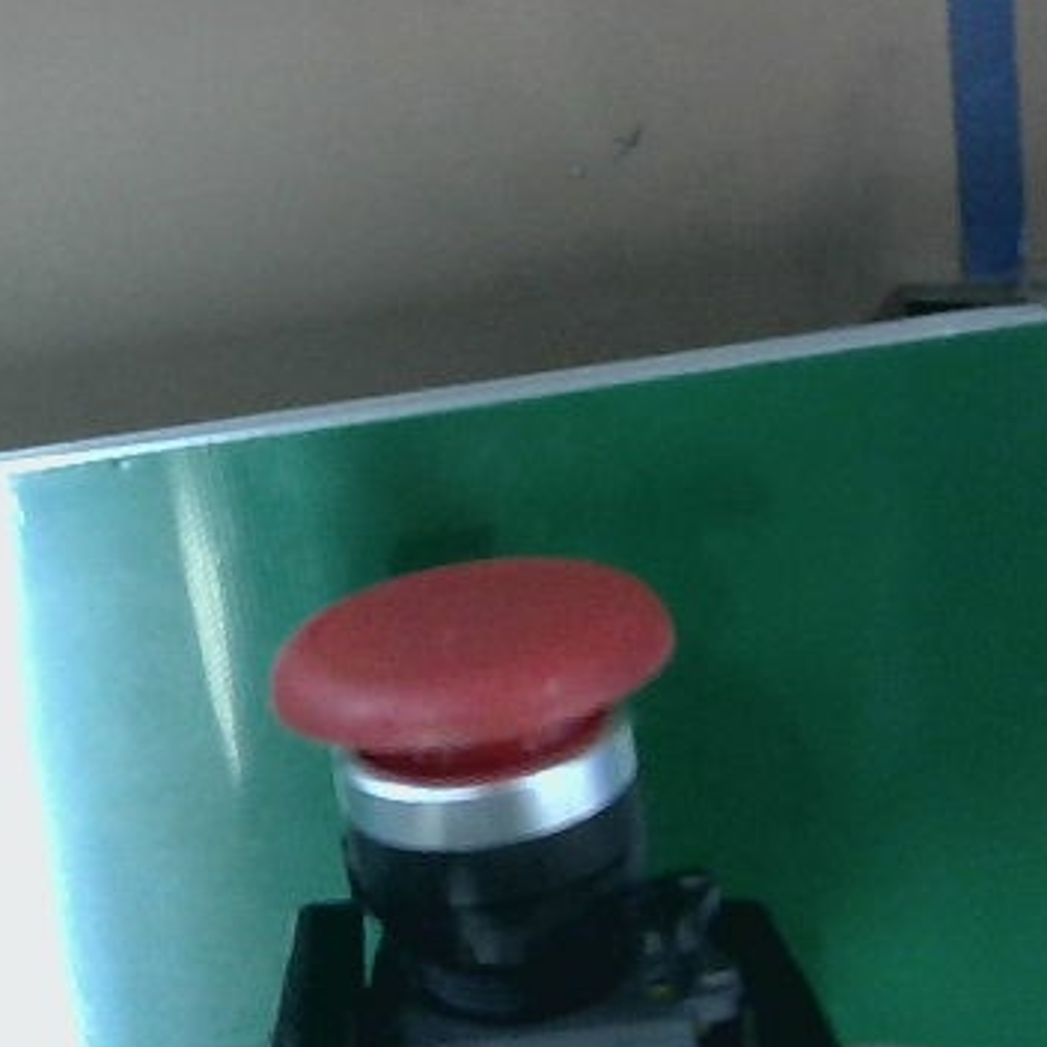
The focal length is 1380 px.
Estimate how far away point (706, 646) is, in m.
0.163
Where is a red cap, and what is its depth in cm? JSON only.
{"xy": [474, 649], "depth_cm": 14.3}
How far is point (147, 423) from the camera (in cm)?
23.3
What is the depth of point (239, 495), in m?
0.162
